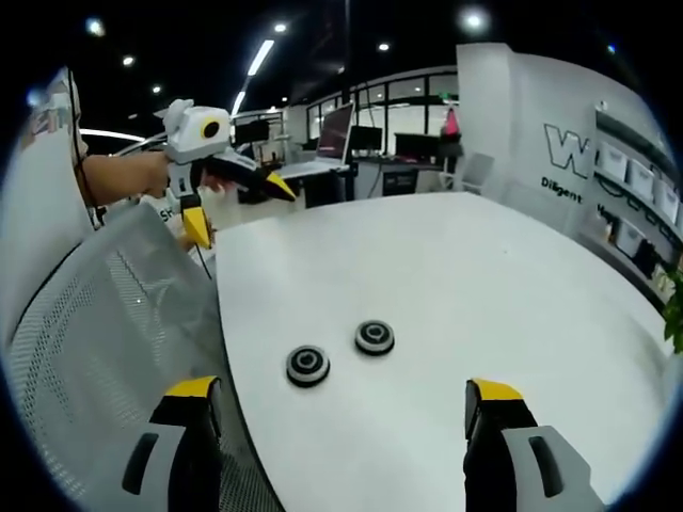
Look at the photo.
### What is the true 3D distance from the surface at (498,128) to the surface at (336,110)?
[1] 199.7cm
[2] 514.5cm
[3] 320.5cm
1

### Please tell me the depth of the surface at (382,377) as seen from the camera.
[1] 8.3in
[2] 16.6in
1

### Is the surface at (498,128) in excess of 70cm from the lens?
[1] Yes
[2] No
1

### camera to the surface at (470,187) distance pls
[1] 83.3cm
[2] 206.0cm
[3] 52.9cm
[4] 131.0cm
2

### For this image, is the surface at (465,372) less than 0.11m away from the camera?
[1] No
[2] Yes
1

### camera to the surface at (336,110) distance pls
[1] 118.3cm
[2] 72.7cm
2

